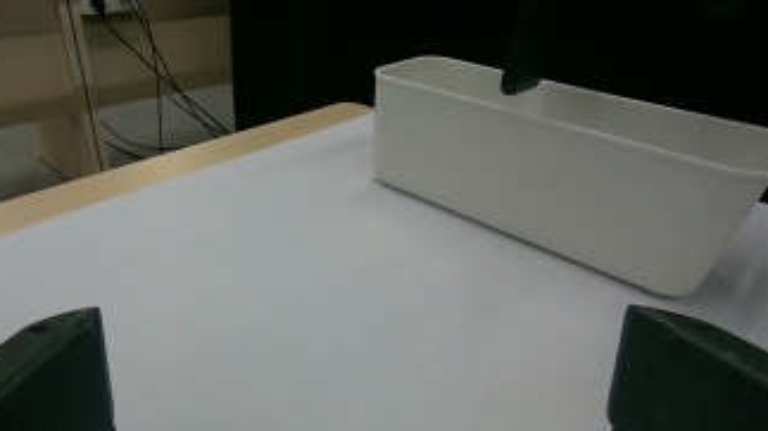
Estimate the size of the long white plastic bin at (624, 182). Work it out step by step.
Real size ≈ 25.8 cm
Edge pixels: (374, 136), (746, 218)
Apparent size = √((746 - 374)² + (218 - 136)²) = 381 px
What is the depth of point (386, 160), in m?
0.44
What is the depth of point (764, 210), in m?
0.47
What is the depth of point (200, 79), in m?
1.79
